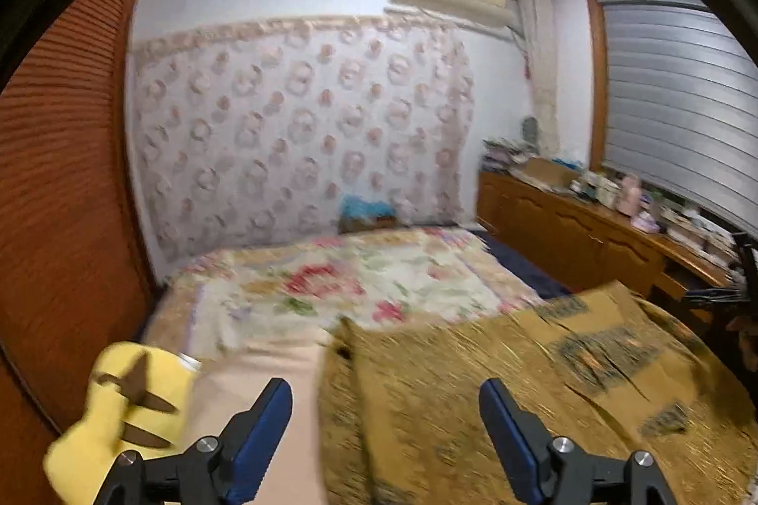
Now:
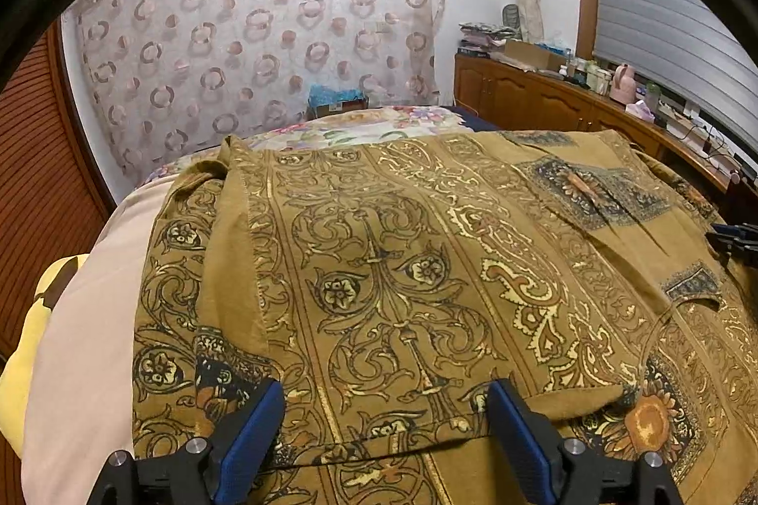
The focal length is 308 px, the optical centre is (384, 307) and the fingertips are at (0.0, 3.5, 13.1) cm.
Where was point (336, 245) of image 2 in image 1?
[446, 423]
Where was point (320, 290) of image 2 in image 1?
[440, 454]
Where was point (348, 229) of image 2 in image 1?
[451, 412]
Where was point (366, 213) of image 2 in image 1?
[459, 399]
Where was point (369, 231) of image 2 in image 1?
[463, 413]
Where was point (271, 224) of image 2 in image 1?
[404, 410]
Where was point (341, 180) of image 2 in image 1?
[433, 365]
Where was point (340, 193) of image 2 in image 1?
[438, 379]
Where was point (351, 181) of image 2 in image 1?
[440, 366]
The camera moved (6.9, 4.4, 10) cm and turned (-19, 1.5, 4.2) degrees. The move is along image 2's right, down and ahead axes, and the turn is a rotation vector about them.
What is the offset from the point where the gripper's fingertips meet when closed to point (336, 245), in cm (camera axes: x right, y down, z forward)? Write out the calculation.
Same point in image 1: (446, 423)
Lens distortion: too large to triangulate
Depth ≈ 15.1 cm
Right of the camera = (x − centre x) × depth / focal length = (336 − 384) × 15.1 / 308 = -2.4 cm
Down from the camera = (y − centre y) × depth / focal length = (245 − 307) × 15.1 / 308 = -3.0 cm
Offset = (right, down, depth) − fingertips = (-2.4, -3.0, 15.1) − (0.0, 3.5, 13.1) = (-2.4, -6.5, 2.0) cm
If I closed now, would that point be between the fingertips? no
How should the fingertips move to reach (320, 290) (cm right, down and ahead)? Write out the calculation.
Same point in image 1: (440, 454)
Lens distortion: too large to triangulate
Depth ≈ 13.9 cm
Right of the camera = (x − centre x) × depth / focal length = (320 − 384) × 13.9 / 308 = -2.9 cm
Down from the camera = (y − centre y) × depth / focal length = (290 − 307) × 13.9 / 308 = -0.8 cm
Offset = (right, down, depth) − fingertips = (-2.9, -0.8, 13.9) − (0.0, 3.5, 13.1) = (-2.9, -4.3, 0.8) cm
If I closed now, would that point be between the fingertips? no
